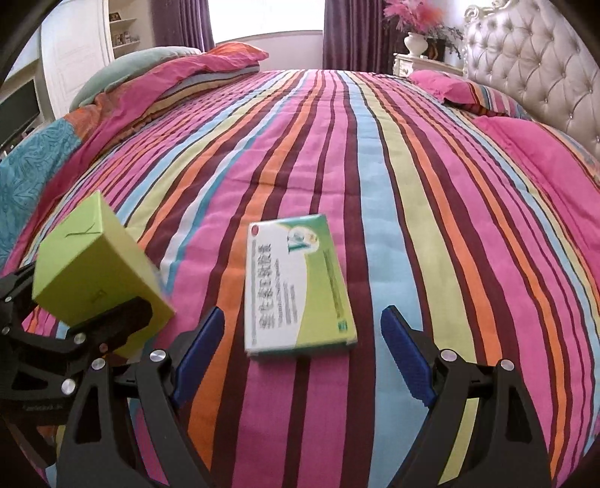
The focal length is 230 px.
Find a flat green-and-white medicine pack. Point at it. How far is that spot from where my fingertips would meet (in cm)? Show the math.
Where the fingertips would meet: pixel (305, 310), depth ≈ 12.9 cm
Flat green-and-white medicine pack: pixel (296, 289), depth ≈ 11.4 cm
Forward = object depth - fingertip depth = 11.4 - 12.9 = -1.5 cm
Right of the fingertips ≈ -0.5 cm
Down from the fingertips ≈ -1.5 cm
Total distance = sqrt(forward^2 + right^2 + down^2) = sqrt((-1.5)^2 + (-0.5)^2 + (-1.5)^2) = 2.2 cm
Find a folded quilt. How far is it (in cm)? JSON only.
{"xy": [157, 86], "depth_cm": 43.5}
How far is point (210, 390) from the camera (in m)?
0.10
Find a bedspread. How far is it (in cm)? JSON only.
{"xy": [394, 180], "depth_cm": 21.5}
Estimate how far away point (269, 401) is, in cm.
9.8
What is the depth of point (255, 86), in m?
0.61
